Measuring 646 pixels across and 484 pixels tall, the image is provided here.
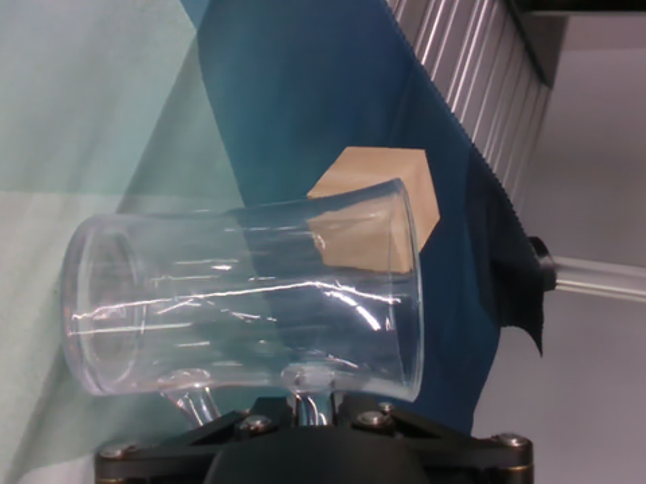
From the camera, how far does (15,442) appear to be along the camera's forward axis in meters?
0.253

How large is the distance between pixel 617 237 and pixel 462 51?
0.449 meters

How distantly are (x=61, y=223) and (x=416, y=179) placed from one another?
0.220 meters

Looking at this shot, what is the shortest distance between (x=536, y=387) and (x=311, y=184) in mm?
616

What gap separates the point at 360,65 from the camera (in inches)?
17.14

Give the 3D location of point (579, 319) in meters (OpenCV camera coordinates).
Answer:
(0.371, 0.112, 0.883)

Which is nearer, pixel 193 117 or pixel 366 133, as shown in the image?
pixel 193 117

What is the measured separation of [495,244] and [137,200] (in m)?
0.467

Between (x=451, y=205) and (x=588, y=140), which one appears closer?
(x=451, y=205)

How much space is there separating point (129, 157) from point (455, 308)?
440 millimetres

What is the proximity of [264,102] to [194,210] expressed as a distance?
8.1 cm

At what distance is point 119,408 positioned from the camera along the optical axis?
295 mm

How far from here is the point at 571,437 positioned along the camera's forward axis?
2.731ft

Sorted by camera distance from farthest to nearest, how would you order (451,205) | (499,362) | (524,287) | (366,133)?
(499,362) → (524,287) → (451,205) → (366,133)

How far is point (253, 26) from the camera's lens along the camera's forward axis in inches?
13.34

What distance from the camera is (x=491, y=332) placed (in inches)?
28.62

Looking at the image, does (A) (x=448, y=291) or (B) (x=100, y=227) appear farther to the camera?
(A) (x=448, y=291)

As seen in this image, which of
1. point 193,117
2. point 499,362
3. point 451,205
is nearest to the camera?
point 193,117

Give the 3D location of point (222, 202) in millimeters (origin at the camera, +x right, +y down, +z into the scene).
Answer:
(-55, -22, 336)

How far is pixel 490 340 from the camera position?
2.385 feet

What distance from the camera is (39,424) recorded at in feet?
0.857

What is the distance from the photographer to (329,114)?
411 millimetres

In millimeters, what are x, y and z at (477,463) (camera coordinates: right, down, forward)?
(29, 42, 116)
